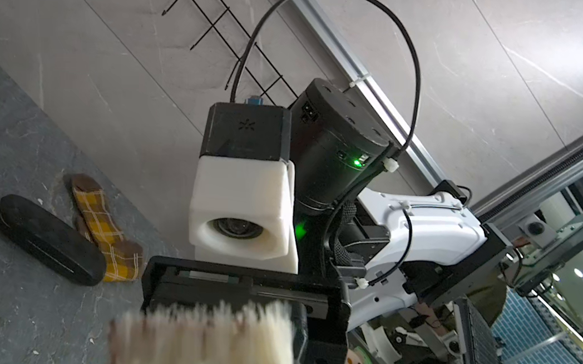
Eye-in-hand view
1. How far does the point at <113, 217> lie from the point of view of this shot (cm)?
62.0cm
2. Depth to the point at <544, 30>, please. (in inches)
28.4in
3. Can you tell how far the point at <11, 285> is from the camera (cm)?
37.4cm
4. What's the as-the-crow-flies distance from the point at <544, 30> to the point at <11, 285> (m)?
0.875m
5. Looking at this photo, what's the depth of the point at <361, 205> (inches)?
13.5in
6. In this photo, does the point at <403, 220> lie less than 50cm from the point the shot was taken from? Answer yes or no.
Yes
